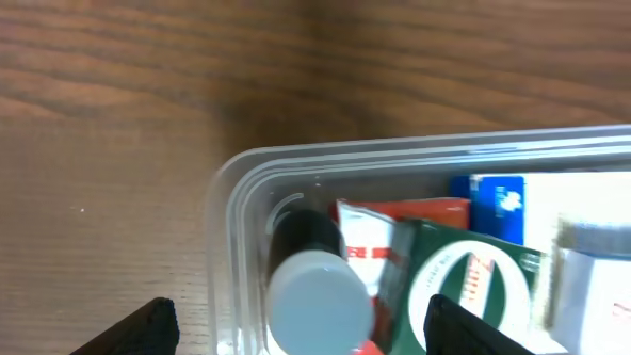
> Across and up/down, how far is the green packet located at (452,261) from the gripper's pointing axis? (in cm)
right by 7.5, down by 2.7
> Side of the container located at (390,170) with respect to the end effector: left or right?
right
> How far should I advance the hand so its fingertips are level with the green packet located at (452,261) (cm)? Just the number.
5.9
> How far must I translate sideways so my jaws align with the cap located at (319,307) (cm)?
right by 0.9
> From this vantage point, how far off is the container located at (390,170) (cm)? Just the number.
22.0
